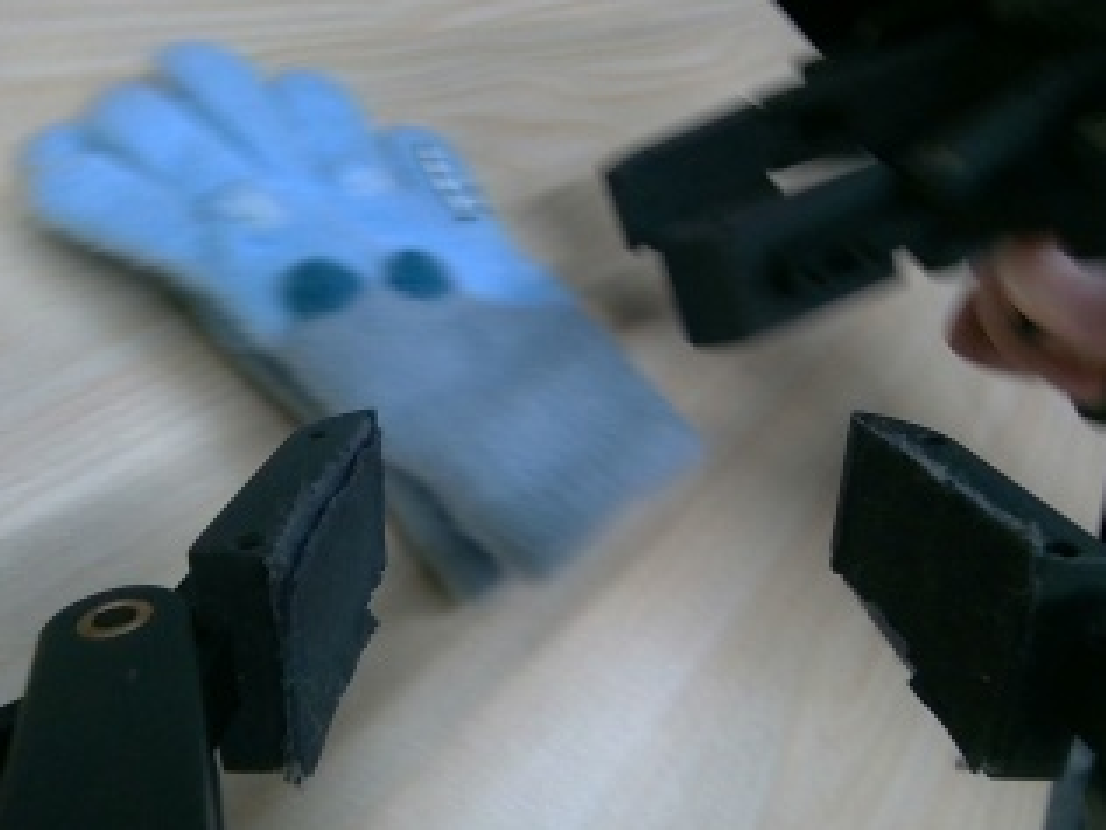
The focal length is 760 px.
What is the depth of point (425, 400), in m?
0.145
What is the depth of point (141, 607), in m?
0.066
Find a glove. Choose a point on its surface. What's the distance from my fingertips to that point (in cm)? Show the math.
Where the fingertips would meet: pixel (611, 467), depth ~ 11.4 cm
Glove: pixel (383, 327), depth ~ 14.5 cm
Ahead = object depth - fingertip depth = 14.5 - 11.4 = 3.1 cm
Right of the fingertips ~ -4.1 cm
Down from the fingertips ~ -2.5 cm
Distance = sqrt(ahead**2 + right**2 + down**2) = sqrt(3.1**2 + (-4.1)**2 + (-2.5)**2) = 5.7 cm
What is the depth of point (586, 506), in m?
0.149
